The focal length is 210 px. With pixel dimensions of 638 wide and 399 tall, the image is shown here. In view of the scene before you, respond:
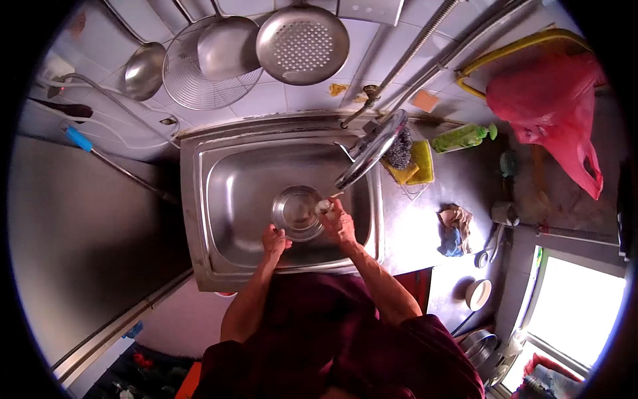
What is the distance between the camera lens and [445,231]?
2.163 feet

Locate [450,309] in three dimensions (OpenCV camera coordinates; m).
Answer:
(0.582, 0.461, 0.696)

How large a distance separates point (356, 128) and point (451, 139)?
1.053 feet

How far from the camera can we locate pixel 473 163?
66.9cm

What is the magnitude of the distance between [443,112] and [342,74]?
426 mm

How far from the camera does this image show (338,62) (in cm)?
22.3

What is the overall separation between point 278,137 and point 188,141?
31.6cm

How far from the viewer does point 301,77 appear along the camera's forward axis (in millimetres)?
233

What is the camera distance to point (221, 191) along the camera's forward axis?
2.181ft

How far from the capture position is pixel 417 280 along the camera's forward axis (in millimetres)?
799

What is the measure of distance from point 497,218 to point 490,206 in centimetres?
6.8

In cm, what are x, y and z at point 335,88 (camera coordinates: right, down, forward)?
(3.5, -28.3, 42.8)

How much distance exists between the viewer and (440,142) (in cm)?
60.3

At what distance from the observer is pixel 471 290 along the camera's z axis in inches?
25.79

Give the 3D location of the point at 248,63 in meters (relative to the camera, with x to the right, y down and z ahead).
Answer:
(-0.105, -0.205, 0.225)

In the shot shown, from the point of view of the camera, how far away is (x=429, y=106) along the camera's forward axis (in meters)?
0.46
